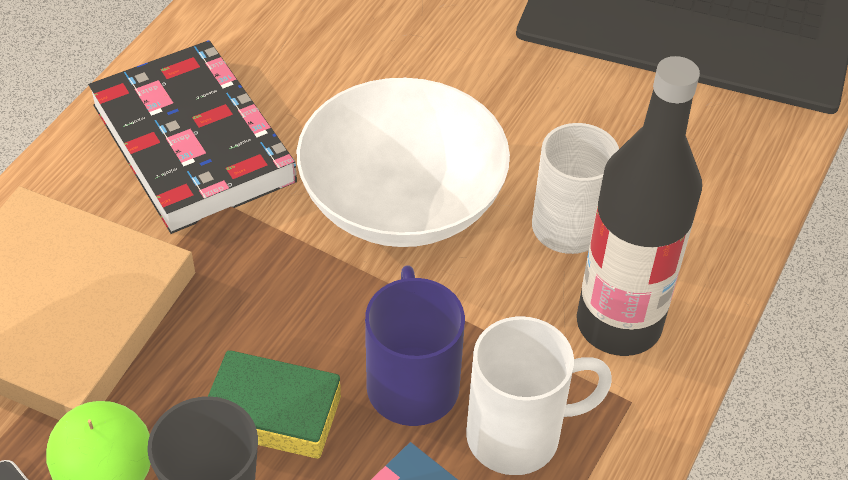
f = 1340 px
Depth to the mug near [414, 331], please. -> 112.4 cm
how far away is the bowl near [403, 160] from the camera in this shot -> 127.9 cm
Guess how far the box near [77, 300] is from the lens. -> 113.2 cm
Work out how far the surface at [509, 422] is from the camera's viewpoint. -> 101.2 cm
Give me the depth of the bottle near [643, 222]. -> 101.1 cm
